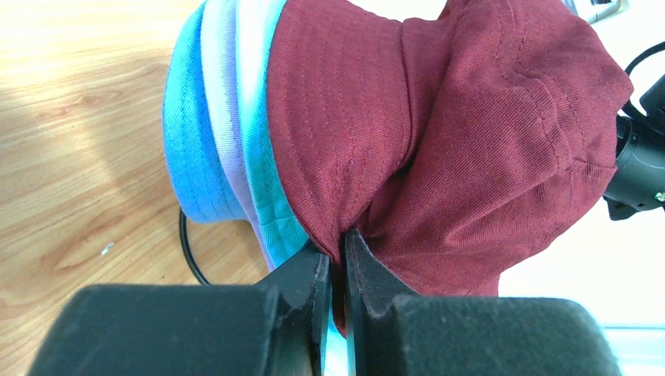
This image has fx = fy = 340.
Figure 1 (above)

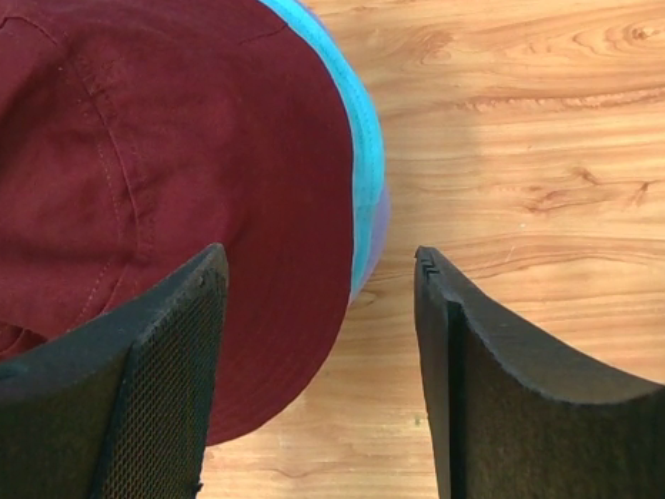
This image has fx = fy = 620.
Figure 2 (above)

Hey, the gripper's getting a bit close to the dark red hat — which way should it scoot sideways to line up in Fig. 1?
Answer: right
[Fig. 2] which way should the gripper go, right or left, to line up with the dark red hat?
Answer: left
